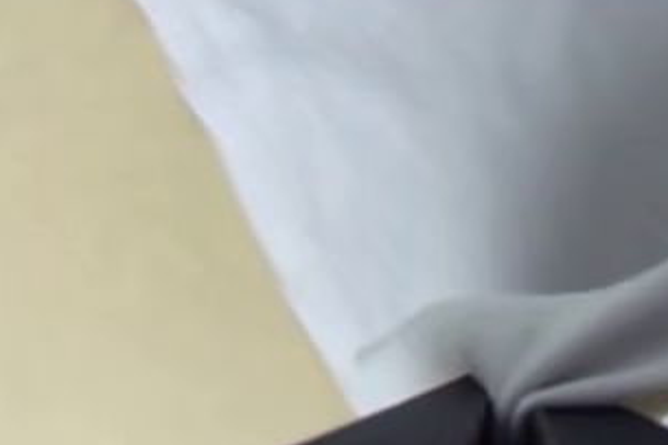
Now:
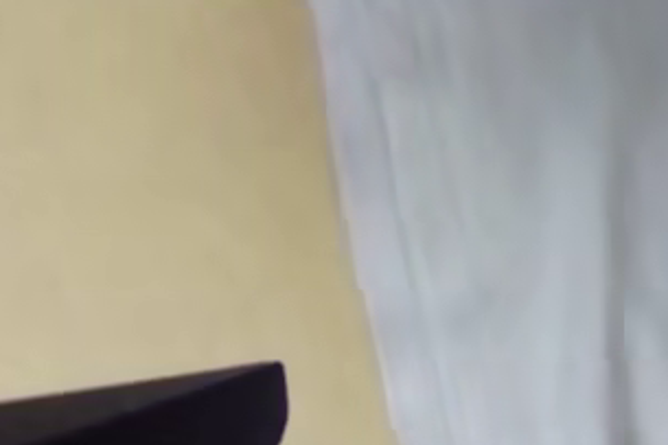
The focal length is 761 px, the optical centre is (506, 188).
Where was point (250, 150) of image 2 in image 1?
[217, 435]
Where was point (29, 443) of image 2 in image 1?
on the gripper
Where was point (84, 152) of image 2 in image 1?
out of view
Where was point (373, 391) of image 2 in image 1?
out of view
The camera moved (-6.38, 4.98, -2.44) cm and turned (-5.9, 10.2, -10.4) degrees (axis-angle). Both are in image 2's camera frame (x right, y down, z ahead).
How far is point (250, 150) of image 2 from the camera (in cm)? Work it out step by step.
Same point in image 1: (217, 435)
Lens distortion: too large to triangulate
Depth ≈ 24.0 cm
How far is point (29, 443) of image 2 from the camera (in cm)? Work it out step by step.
Same point in image 1: it moves with the camera, so can't triangulate
Depth ≈ 5.1 cm
